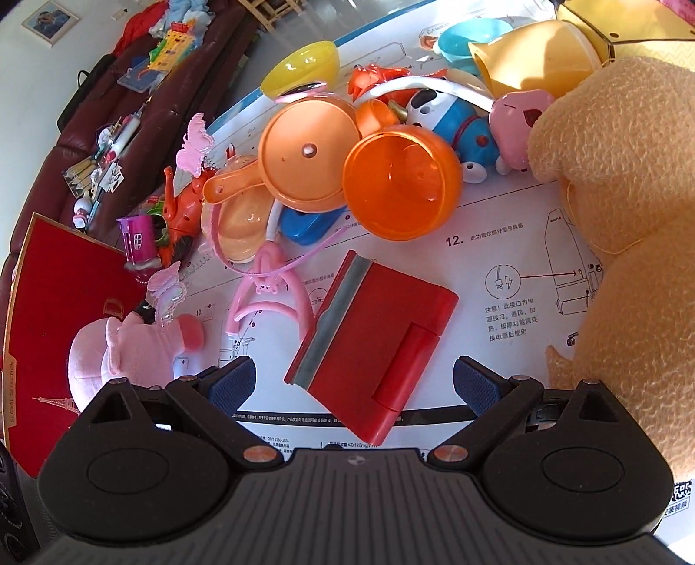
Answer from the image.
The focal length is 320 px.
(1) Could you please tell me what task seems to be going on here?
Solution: Picking up or sorting household items and toys
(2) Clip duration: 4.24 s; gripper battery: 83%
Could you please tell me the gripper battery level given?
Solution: 83%
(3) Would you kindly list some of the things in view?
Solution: Plush toys, bowls, cups, a red flat object, printed sheet, sofa
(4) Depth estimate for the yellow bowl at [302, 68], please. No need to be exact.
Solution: 325 millimeters.
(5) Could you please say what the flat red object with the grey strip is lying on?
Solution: It is lying on a white sheet printed with text and diagrams.
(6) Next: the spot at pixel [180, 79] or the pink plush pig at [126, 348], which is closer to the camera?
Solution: The pink plush pig at [126, 348].
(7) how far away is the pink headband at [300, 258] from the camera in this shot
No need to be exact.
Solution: 251 millimeters.
